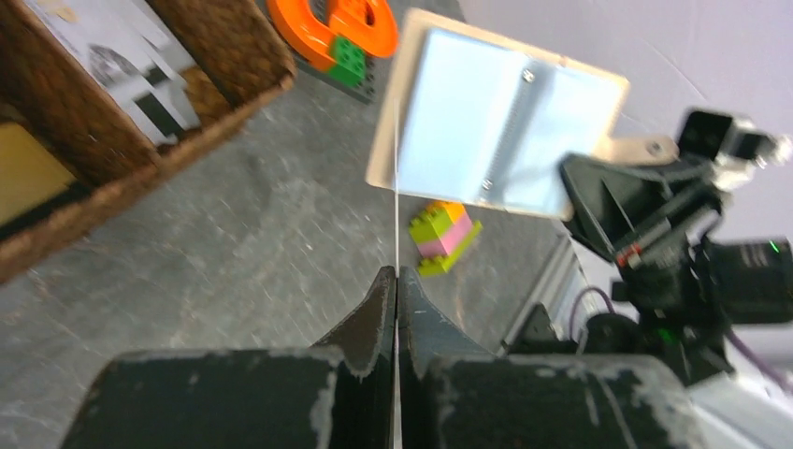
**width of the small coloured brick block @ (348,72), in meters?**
0.033

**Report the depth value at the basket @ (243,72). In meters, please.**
0.270

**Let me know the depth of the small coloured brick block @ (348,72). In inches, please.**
14.3

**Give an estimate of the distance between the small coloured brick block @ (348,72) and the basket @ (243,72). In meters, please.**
0.115

